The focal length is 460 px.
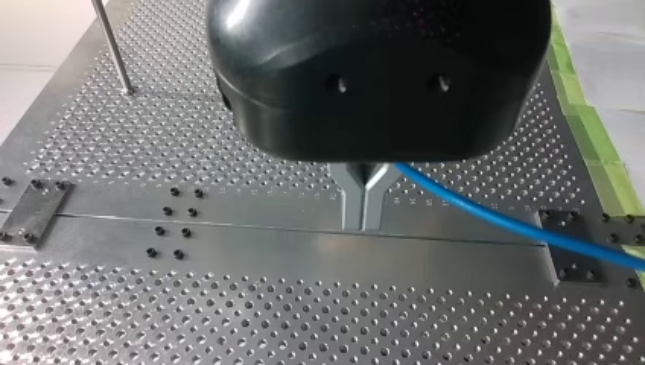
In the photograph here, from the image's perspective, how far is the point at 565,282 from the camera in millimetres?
501

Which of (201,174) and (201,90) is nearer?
(201,174)

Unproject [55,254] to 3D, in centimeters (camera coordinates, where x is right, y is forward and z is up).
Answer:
(-30.1, 51.4, -6.4)

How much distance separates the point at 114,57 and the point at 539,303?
629 millimetres

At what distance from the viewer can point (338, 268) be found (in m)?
0.511

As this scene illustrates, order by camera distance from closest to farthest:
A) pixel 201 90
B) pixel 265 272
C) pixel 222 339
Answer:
pixel 222 339 → pixel 265 272 → pixel 201 90

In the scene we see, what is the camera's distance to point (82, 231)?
0.535 meters

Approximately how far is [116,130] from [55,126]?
0.280ft

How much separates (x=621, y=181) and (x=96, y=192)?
0.669m

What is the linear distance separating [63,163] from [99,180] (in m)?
0.062

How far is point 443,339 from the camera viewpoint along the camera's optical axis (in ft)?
1.512

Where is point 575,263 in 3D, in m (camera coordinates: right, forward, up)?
(0.275, 0.515, -0.074)

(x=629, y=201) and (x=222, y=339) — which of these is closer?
(x=222, y=339)

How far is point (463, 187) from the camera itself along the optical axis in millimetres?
591

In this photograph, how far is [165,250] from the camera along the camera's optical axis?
52.1 centimetres

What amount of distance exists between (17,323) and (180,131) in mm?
306

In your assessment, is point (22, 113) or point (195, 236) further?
point (22, 113)

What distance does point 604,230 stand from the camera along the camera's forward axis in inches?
21.74

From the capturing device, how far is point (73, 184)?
0.581 meters

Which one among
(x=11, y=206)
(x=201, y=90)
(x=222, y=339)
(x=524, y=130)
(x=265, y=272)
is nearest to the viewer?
(x=222, y=339)

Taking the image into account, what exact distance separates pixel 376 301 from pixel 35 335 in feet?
1.116

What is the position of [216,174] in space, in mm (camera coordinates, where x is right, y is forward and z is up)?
(-144, 598, 30)

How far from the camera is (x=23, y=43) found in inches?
32.60
